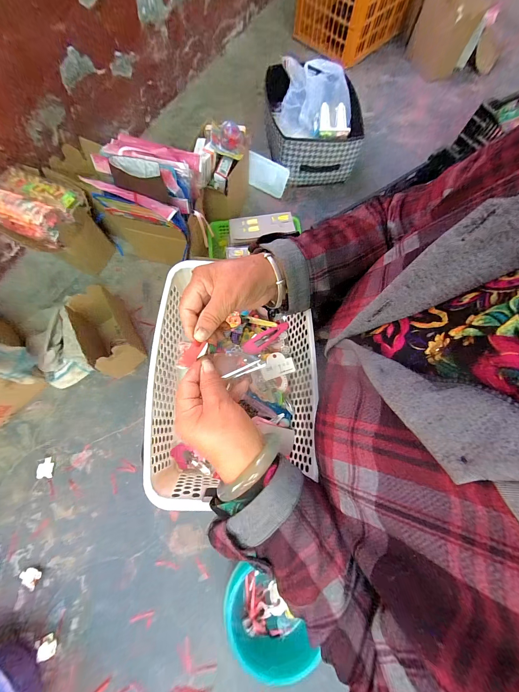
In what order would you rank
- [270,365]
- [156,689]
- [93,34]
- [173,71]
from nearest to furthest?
[270,365] < [156,689] < [93,34] < [173,71]

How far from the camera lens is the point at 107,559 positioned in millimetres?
673

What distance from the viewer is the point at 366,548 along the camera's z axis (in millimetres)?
198

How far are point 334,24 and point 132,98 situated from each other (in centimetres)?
102.6

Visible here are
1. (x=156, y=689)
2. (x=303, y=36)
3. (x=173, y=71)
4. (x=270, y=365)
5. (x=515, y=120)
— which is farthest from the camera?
(x=303, y=36)

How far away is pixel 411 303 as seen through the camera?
20.0 cm

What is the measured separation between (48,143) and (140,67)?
0.512 m

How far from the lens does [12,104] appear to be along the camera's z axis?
0.760 meters

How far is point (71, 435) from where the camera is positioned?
76.6cm

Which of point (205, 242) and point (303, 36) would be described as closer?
point (205, 242)

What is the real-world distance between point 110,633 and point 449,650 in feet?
2.847

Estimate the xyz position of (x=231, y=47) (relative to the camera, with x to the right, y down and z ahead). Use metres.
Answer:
(-0.148, -1.603, 1.386)

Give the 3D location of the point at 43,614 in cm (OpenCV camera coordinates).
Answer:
(-53.0, 65.8, 63.4)

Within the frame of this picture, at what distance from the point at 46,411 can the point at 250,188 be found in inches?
41.54

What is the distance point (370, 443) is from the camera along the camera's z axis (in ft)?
0.664

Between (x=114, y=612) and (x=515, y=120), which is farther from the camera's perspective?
(x=515, y=120)

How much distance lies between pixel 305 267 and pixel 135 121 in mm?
1322

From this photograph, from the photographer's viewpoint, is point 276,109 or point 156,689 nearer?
point 156,689

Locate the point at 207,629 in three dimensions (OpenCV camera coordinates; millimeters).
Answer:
(-128, 705, 642)

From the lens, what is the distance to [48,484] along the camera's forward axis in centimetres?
72.3

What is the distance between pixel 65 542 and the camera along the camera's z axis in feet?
2.243

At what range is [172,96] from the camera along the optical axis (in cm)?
117.9

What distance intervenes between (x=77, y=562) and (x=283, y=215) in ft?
3.812
